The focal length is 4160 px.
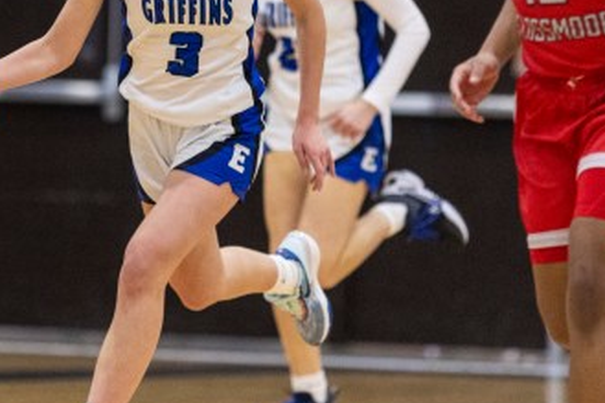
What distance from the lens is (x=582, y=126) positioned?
7721mm

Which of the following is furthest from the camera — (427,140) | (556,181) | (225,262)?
(427,140)

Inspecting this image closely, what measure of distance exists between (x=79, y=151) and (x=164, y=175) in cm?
980

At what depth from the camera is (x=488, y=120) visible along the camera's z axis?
1838 centimetres

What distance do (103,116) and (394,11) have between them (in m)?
7.23

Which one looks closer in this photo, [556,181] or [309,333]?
[556,181]

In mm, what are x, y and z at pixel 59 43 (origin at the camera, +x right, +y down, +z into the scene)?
(-527, -344, 9028)

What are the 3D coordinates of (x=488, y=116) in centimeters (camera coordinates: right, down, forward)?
(82, -37, 1832)

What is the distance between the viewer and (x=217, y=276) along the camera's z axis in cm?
938

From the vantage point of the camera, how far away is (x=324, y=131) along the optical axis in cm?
1162

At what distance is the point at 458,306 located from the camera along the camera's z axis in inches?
731

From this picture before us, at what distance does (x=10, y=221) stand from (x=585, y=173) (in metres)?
11.7

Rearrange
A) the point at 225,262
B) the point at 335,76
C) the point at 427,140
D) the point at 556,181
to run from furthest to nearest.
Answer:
the point at 427,140, the point at 335,76, the point at 225,262, the point at 556,181

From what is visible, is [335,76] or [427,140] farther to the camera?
[427,140]

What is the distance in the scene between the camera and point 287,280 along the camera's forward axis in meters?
10.1

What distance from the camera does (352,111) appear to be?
36.8 ft

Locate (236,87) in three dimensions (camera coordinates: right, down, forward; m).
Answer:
(-0.15, -0.25, 9.16)

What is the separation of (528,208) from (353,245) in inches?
166

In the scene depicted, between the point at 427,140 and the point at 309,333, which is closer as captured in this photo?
the point at 309,333

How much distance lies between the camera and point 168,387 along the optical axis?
14.6 meters

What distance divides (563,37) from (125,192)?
1123cm

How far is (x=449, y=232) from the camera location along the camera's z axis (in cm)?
1296

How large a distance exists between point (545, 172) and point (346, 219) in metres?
3.73
